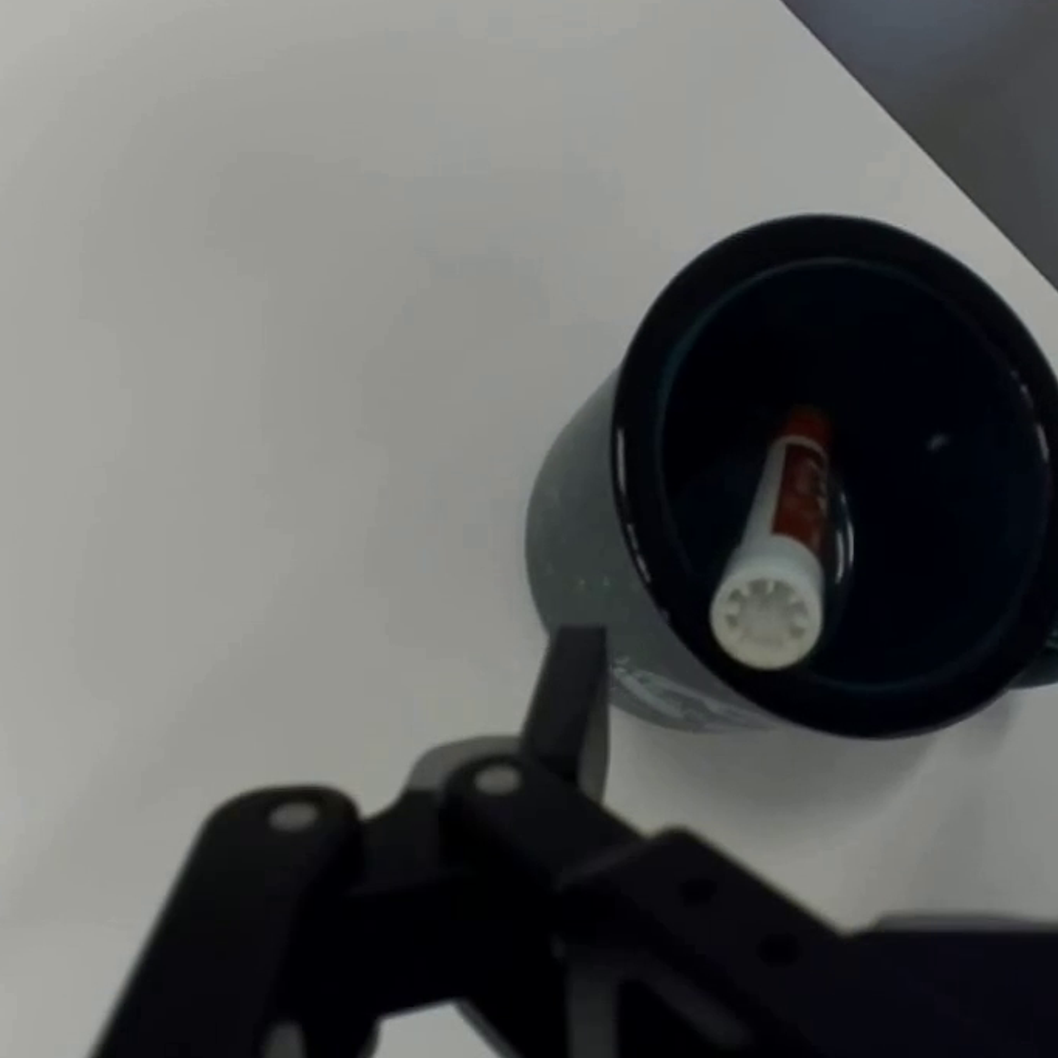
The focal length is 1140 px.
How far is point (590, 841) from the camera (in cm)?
10.0
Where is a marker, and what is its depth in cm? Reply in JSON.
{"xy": [766, 615], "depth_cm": 19.0}
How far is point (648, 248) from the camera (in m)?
0.314
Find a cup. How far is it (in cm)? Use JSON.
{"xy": [827, 316], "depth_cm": 24.1}
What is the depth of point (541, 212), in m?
0.304
